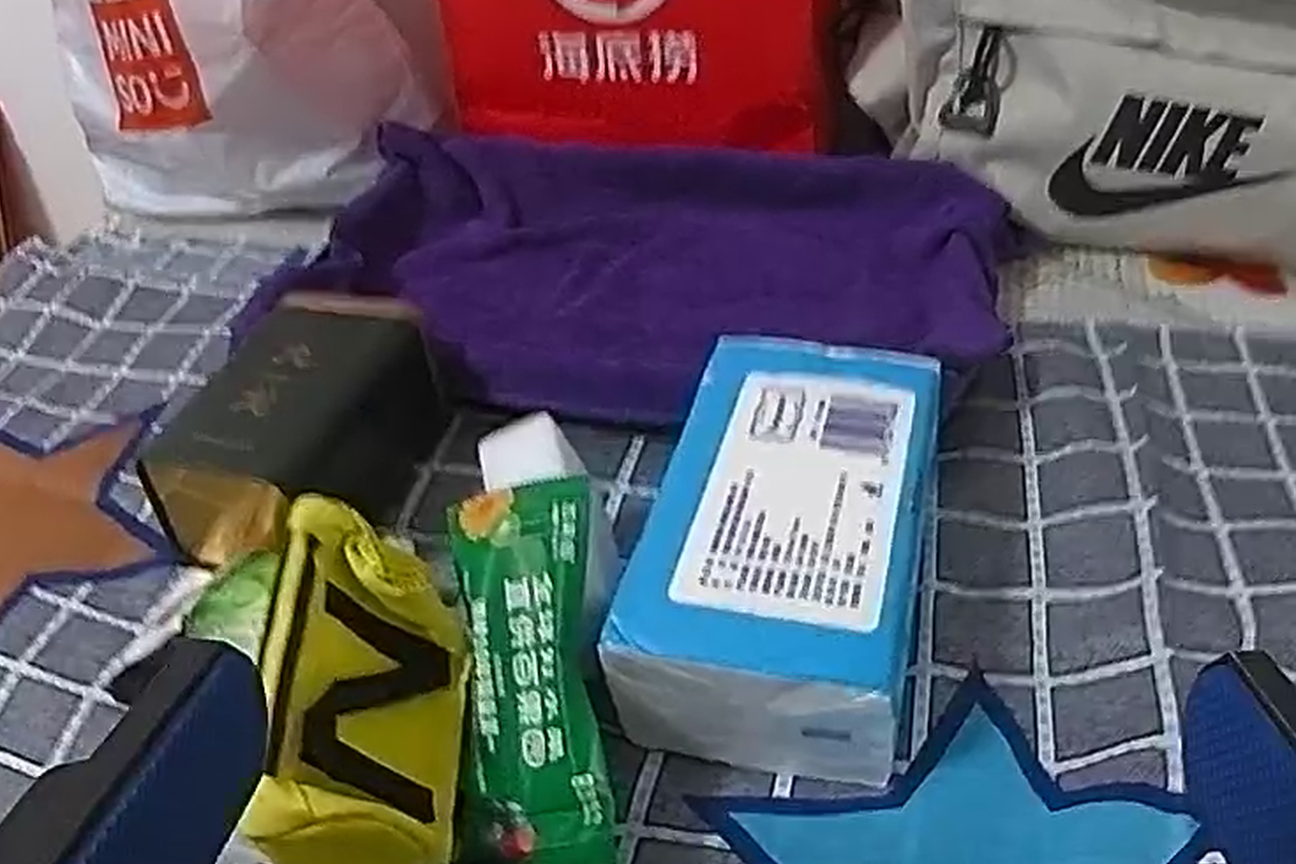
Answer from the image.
Input: To drag the purple towel at pixel <580, 275> across to the green snack pouch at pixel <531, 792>, does it go up or down in the image?
Output: down
Input: Is the blue tissue pack down or up from the purple towel at pixel <580, 275> as it appears in the image?
Output: down
Input: With the blue tissue pack as the goal, is the required motion of the green snack pouch to the left or to the right in the image?
Output: right
Input: Is the blue tissue pack slimmer than 4 centimeters? (Y/N)
Output: N
Input: Seen from the camera, does the purple towel at pixel <580, 275> appear farther or closer than the blue tissue pack?
Output: farther
